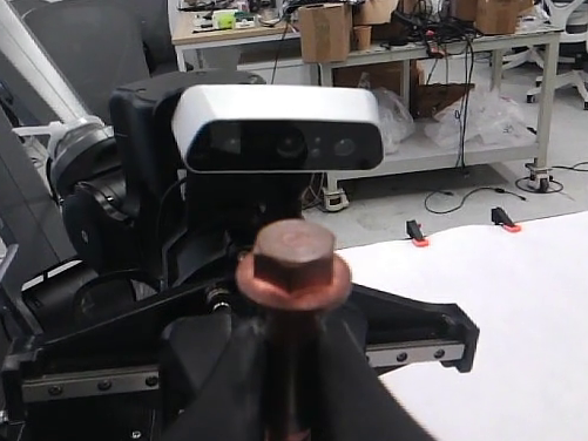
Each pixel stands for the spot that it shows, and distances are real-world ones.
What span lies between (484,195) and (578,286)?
1.891 m

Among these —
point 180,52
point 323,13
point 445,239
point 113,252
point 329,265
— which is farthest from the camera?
point 180,52

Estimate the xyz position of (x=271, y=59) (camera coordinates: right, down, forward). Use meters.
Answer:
(-0.103, -0.742, 2.640)

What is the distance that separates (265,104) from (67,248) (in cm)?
31.4

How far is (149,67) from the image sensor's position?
2.776 m

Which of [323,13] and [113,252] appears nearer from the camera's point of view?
[113,252]

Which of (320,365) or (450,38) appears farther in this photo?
(450,38)

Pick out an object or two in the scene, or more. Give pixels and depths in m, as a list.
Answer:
- bolt [291,310]: 0.094 m

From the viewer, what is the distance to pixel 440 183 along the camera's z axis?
2.606 meters

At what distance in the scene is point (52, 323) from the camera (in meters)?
0.438

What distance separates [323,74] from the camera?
7.254 ft

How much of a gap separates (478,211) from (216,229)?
2255 mm

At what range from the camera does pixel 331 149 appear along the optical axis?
191 millimetres

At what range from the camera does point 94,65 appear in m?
2.177

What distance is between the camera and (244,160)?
18.7 centimetres

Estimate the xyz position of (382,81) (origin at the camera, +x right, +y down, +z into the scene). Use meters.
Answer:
(0.395, -0.625, 2.586)

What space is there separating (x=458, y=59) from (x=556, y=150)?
0.688 meters

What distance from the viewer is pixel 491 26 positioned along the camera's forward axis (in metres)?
2.223
